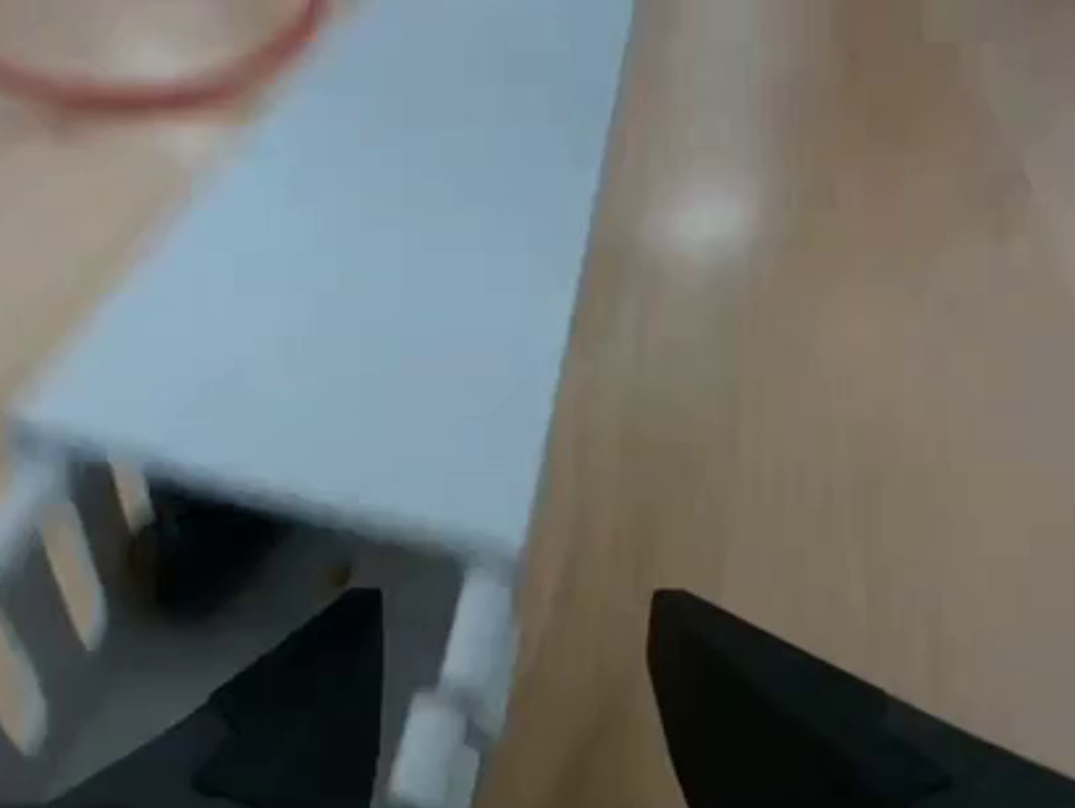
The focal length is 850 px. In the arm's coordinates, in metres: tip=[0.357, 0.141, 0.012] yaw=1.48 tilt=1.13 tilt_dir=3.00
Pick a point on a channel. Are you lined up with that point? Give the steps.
Channel: at (352, 316)
Where the gripper would land if lowered straight down: (508, 695)
Error right in the picture ≈ -0.025 m
Error up in the picture ≈ 0.016 m
Picture right, in the arm's axes = (cos(yaw), sin(yaw)) = (cos(1.48), sin(1.48)) = (0.091, 0.996)
Picture up, in the arm's axes = (-sin(yaw), cos(yaw)) = (-0.996, 0.091)
Move = error right * picture right + error up * picture up = -0.025 * (0.091, 0.996) + 0.016 * (-0.996, 0.091) = (-0.018, -0.023) m
Target = tip + move = (0.357, 0.141) + (-0.018, -0.023) = (0.339, 0.118) m
Length of the move = sqrt((-0.018)^2 + (-0.023)^2) = 0.029 m
Lined up (within 0.02 m)? 0.029 >= 0.02, so no
